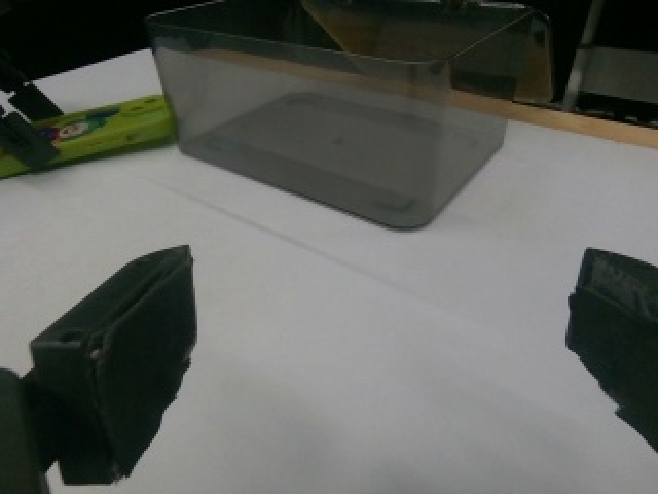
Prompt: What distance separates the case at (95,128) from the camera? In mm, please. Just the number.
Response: 367

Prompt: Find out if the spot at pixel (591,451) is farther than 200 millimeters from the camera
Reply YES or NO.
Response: NO

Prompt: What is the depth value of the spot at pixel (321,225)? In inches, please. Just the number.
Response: 10.8

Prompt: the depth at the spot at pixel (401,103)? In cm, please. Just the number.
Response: 22.0

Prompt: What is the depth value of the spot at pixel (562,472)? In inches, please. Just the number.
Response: 6.1

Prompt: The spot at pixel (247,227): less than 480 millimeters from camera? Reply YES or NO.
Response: YES

